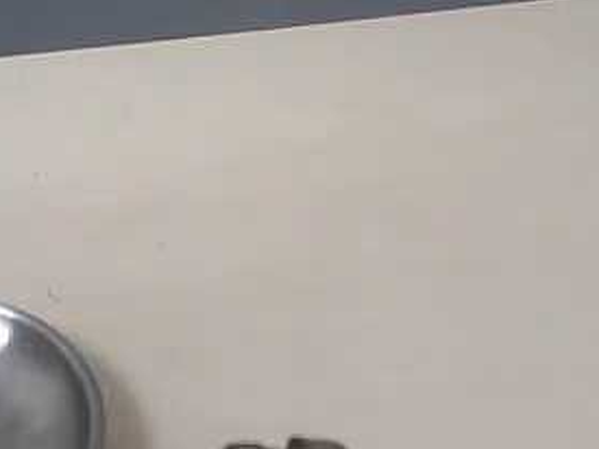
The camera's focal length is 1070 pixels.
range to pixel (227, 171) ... 54.7 cm
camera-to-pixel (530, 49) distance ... 65.4 cm
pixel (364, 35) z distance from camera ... 67.7 cm
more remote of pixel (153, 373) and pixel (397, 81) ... pixel (397, 81)
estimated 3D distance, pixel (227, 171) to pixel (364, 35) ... 17.8 cm
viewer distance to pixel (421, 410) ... 39.8 cm
